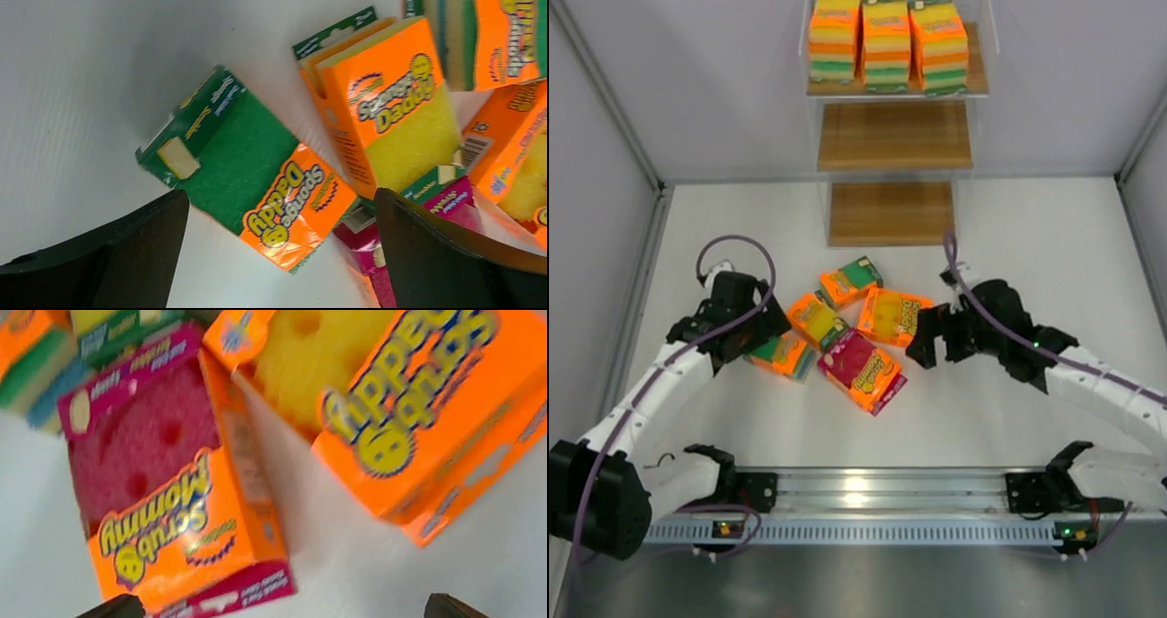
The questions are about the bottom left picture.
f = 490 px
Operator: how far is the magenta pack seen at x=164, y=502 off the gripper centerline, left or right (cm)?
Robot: left: 6.4 cm
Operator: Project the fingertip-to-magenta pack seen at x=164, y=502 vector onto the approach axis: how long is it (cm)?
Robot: about 9.9 cm
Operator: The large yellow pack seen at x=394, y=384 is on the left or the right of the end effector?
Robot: right
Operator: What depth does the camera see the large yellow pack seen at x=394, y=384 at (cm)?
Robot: about 21.0 cm
